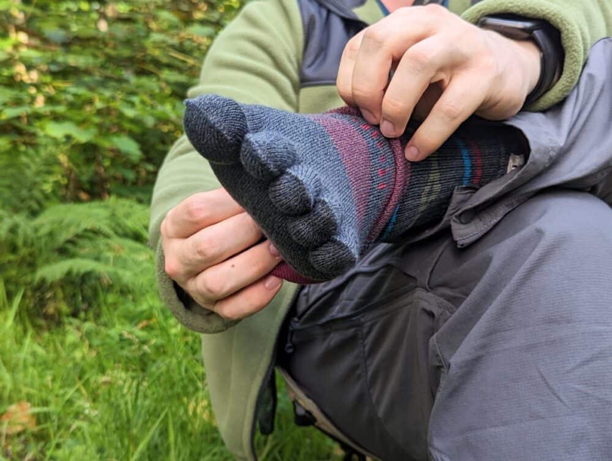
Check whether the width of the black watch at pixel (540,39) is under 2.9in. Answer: yes
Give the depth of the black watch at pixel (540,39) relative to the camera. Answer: 18in
